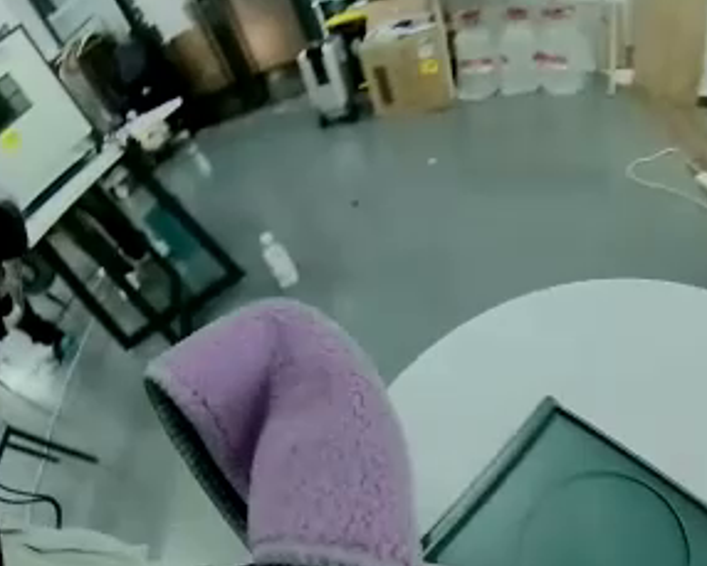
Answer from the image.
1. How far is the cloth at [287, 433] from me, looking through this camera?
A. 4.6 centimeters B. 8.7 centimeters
B.
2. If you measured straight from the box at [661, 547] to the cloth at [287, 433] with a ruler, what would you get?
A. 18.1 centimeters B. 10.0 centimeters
A.
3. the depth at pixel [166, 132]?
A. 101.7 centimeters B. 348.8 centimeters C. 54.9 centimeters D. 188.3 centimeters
B.
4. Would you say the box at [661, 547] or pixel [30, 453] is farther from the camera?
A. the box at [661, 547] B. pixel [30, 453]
B.
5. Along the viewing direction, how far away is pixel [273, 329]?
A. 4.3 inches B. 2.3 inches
A.
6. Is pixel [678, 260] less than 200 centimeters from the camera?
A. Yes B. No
A.
